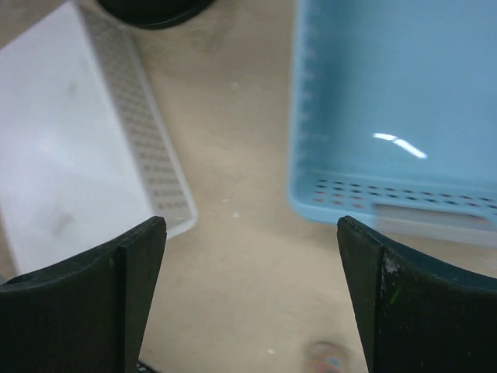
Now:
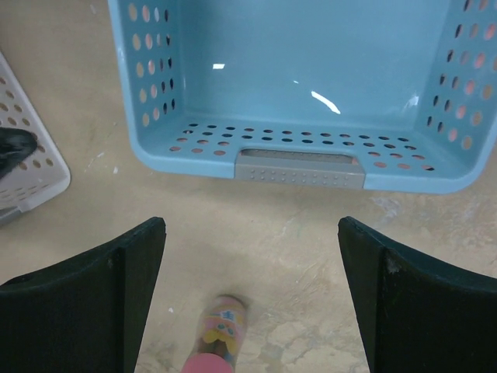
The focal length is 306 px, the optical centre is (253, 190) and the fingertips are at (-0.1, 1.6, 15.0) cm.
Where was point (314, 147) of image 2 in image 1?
[440, 206]
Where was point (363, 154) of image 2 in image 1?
[489, 214]
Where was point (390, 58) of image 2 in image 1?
out of view
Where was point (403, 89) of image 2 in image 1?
out of view
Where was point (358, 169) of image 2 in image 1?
[488, 228]
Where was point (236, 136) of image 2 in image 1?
[364, 192]
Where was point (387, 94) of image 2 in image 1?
out of view
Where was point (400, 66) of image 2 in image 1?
out of view
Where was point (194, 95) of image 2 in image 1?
[317, 153]
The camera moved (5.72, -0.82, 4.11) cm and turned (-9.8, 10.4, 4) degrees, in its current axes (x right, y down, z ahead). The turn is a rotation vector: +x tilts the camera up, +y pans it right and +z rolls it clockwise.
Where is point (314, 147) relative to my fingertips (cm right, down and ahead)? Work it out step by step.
In image 1: (440, 206)
Lens distortion: small
With the camera's turn undone = (440, 206) rotated by (9.8, -10.4, -4) degrees = (371, 144)
Shift in x = 371 − 314 = 57 px
Pixels from centre = 371 − 253 = 118 px
Depth = (focal length × move right − pixels from centre × move ahead) / shift = (306 × 5.72 − 118 × 4.11) / 57 = (1750.32 − 484.98) / 57 = 1265.34 / 57 = 22.2 cm
Right of the camera = (x − centre x) × depth / focal length = (314 − 253) × 22.2 / 306 = 4.4 cm
Down from the camera = (y − centre y) × depth / focal length = (147 − 190) × 22.2 / 306 = -3.1 cm
From the fingertips = (right, down, depth) − fingertips = (4.4, -3.1, 22.2) − (-0.1, 1.6, 15.0) = (4.5, -4.7, 7.2) cm
If I closed now, would that point be between the fingertips? no
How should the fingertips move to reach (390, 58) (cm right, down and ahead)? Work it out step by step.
In image 1: out of view, so can't triangulate
Depth by eye ≈ 25.5 cm
Right of the camera ≈ 11.6 cm
Down from the camera ≈ -11.1 cm
From the fingertips = (right, down, depth) − fingertips = (11.6, -11.1, 25.5) − (-0.1, 1.6, 15.0) = (11.7, -12.7, 10.5) cm
If I closed now, would that point be between the fingertips? no
